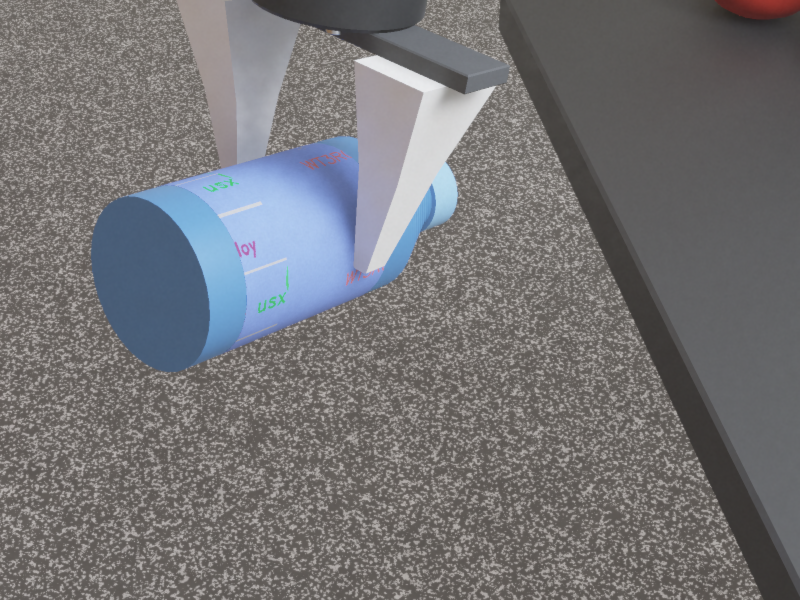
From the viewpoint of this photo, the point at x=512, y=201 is 2372 mm away.
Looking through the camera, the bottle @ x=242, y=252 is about 392 mm away.
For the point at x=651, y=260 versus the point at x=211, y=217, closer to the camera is the point at x=211, y=217.
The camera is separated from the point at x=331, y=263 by 421 mm.
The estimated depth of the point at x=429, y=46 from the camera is 386 mm.
